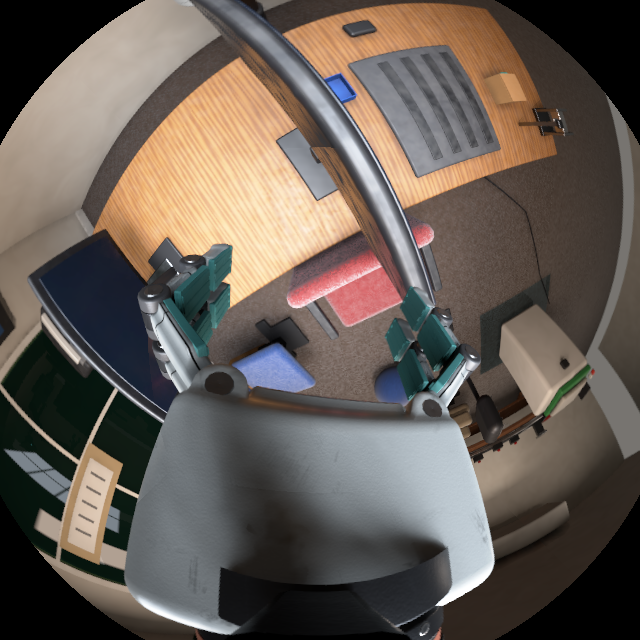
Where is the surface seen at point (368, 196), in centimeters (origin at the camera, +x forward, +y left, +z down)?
(18.3, -4.6, -11.8)

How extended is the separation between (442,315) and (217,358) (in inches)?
97.03

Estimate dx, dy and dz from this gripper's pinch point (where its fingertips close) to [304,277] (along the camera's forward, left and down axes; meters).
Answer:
(0.563, 0.049, -0.122)

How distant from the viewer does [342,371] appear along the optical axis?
2323 mm

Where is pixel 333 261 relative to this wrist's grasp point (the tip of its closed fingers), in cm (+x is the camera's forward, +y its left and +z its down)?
(53.1, -4.4, -16.8)

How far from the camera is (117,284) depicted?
49.7cm

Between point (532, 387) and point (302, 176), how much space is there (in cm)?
266.1

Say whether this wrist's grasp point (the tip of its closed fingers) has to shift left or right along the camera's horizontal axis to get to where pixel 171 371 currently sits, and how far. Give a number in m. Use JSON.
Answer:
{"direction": "left", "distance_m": 0.065}

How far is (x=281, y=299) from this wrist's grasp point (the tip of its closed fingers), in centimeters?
167.4

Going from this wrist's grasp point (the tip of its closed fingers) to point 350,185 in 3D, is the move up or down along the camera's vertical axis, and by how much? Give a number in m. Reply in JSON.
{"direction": "up", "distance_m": 0.137}

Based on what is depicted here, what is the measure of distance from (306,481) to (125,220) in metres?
1.155

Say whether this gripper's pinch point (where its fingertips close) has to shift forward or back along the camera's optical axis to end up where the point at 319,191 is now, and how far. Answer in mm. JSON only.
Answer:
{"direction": "forward", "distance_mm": 487}

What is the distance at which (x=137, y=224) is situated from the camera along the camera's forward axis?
0.656m

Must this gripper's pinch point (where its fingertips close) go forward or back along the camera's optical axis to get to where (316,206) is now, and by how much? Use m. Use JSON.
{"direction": "forward", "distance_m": 0.531}

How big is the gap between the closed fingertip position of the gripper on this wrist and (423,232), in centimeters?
55.1

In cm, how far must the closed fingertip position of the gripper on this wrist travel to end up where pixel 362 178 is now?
12.3

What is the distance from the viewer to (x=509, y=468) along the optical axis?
2488mm

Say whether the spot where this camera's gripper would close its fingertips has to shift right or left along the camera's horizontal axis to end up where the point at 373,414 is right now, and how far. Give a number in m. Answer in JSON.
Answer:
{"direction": "right", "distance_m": 0.016}

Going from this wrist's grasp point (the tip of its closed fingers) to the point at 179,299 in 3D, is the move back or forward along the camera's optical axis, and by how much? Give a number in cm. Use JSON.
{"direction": "back", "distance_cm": 7.1}

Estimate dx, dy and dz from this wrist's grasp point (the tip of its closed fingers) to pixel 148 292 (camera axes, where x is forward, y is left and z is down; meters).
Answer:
(-0.080, 0.066, 0.006)
